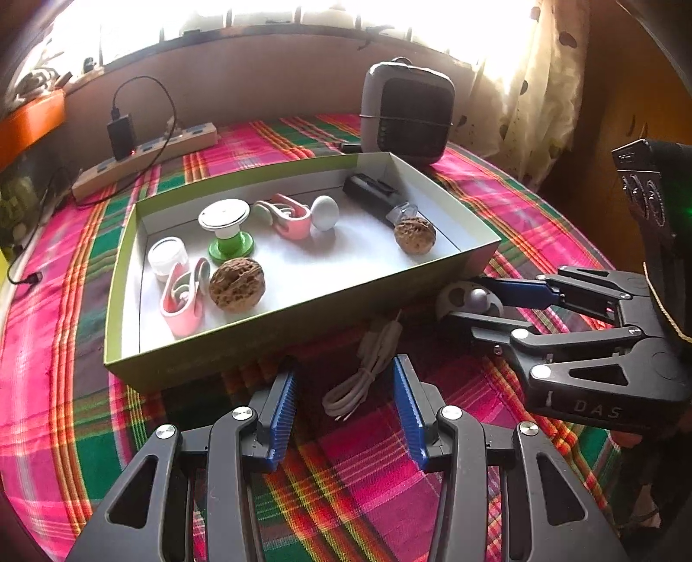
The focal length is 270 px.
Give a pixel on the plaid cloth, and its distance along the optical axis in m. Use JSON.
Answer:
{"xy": [368, 450], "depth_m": 0.105}

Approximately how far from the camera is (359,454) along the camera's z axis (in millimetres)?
103

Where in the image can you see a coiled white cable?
[363,376]

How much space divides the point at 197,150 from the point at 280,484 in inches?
16.30

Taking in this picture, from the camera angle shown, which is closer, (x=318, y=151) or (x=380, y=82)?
(x=380, y=82)

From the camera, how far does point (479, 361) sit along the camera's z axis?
0.456 feet

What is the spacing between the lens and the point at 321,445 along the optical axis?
0.104m

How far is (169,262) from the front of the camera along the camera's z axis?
14.0 centimetres

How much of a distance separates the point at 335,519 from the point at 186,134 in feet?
1.526

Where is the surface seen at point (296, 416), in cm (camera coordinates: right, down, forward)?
(-2.3, 5.6, 11.2)

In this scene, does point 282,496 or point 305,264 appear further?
point 305,264

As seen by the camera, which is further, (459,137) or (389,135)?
(459,137)

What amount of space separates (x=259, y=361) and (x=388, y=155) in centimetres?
22.1

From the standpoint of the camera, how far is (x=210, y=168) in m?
0.264

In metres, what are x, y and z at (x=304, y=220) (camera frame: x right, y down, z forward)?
(-0.028, -0.050, 0.177)

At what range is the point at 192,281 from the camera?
129 millimetres

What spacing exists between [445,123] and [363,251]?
0.742 ft

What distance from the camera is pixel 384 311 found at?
0.148 meters

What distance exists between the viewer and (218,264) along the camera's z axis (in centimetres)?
16.3
